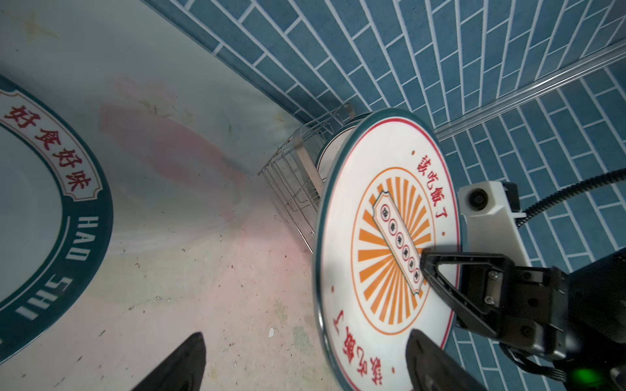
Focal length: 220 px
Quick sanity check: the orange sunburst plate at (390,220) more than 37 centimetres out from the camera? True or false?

False

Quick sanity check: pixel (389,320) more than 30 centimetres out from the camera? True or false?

False

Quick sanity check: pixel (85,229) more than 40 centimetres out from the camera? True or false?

False

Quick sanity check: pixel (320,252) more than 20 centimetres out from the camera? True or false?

False

